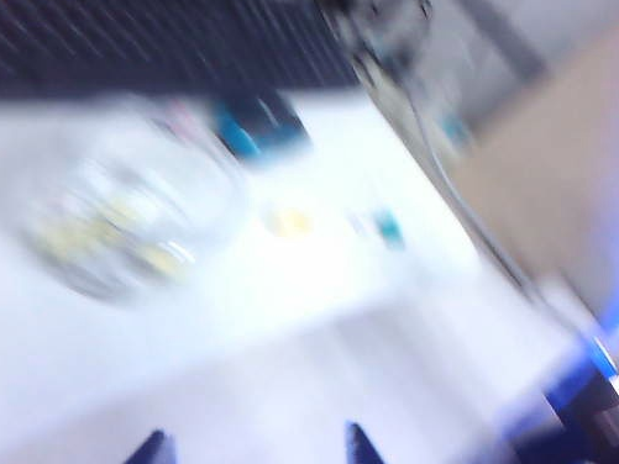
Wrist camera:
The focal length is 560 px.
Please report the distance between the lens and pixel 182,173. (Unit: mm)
404 millimeters
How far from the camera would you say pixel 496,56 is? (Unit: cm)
81.7 centimeters
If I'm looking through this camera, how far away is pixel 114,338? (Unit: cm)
30.3 centimeters
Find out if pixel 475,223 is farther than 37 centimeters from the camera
yes
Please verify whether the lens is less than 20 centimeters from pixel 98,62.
no
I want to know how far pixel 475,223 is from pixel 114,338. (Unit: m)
0.536 meters
